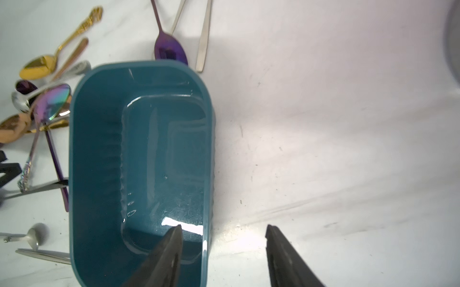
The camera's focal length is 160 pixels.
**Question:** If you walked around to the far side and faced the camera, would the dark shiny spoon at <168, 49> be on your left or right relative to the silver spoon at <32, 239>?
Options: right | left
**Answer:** left

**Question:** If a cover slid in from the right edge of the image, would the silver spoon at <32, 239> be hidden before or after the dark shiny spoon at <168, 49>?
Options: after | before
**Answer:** after

